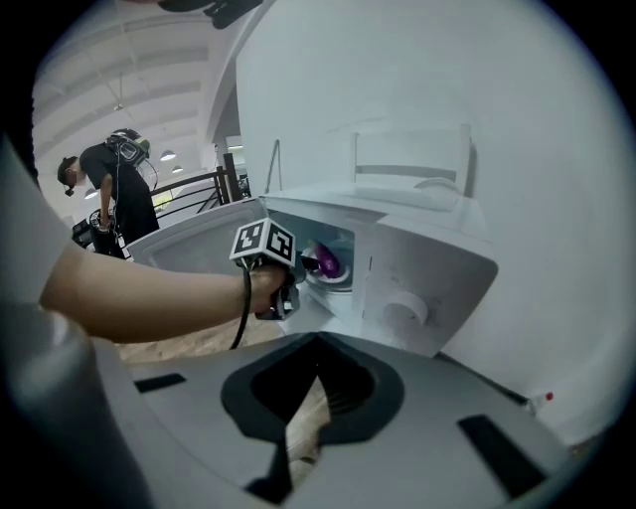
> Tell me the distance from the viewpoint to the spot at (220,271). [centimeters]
35.8
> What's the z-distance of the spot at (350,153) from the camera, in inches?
18.1
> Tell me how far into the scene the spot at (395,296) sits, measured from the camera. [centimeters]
12.8
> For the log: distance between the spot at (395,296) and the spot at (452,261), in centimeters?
6.1
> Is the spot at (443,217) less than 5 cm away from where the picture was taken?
no
